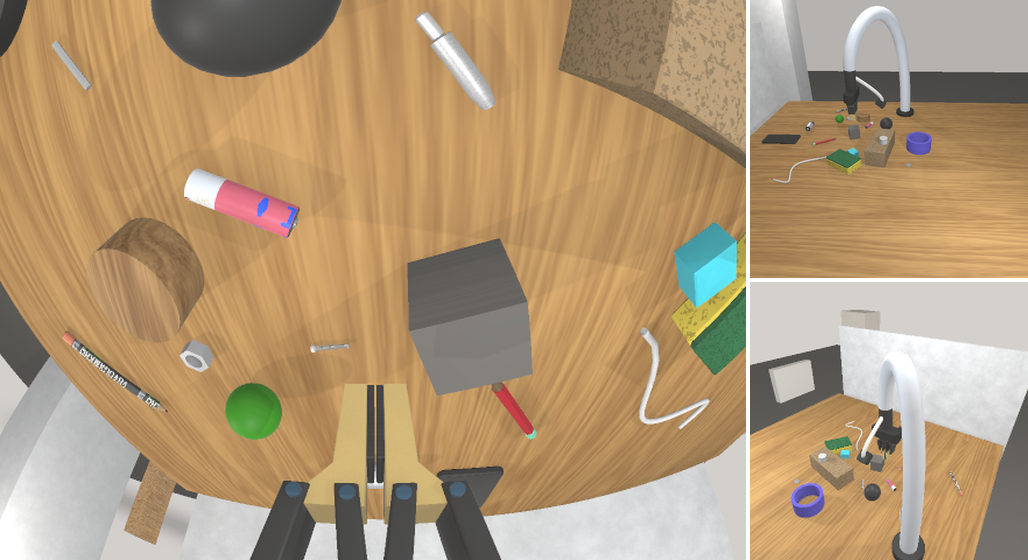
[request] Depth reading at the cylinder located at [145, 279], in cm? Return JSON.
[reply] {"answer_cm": 13.8}
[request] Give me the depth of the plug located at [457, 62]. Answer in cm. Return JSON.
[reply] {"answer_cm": 9.9}
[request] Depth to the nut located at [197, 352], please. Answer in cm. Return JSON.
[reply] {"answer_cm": 20.2}
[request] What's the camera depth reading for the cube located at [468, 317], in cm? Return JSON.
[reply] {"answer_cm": 12.0}
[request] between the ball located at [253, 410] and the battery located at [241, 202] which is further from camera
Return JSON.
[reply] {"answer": "ball"}
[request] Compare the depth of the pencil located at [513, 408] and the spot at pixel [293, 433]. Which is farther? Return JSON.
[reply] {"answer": "spot at pixel [293, 433]"}
